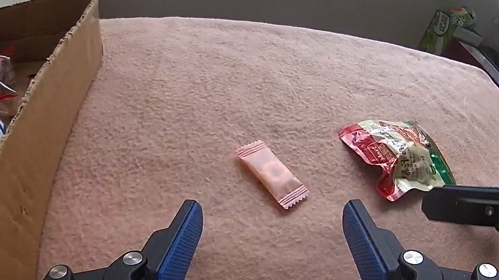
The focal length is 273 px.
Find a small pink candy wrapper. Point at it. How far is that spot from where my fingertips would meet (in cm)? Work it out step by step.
Where the fingertips would meet: pixel (272, 204), depth ≈ 13.1 cm
Small pink candy wrapper: pixel (272, 176), depth ≈ 16.1 cm
Forward = object depth − fingertip depth = 16.1 − 13.1 = 3.0 cm
Right of the fingertips ≈ 0.0 cm
Down from the fingertips ≈ -0.9 cm
Total distance = √(forward² + right² + down²) = √(3.0² + 0.0² + (-0.9)²) = 3.1 cm
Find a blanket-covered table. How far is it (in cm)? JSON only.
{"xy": [278, 70], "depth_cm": 23.8}
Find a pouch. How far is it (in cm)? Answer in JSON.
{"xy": [398, 161], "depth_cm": 17.6}
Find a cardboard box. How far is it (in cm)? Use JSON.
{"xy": [44, 123], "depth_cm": 10.2}
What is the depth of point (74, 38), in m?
0.124
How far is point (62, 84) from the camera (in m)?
0.121
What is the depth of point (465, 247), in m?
0.149
